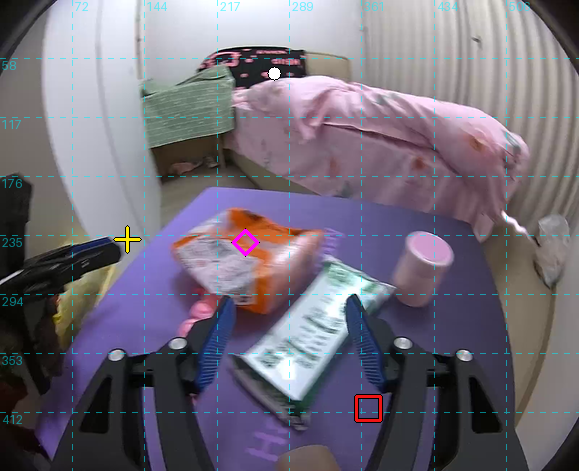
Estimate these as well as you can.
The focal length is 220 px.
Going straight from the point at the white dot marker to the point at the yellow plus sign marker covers 188.7 cm.
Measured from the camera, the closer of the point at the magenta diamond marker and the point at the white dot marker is the point at the magenta diamond marker.
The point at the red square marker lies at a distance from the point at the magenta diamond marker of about 21.0 cm.
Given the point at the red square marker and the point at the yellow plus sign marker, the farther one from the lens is the point at the yellow plus sign marker.
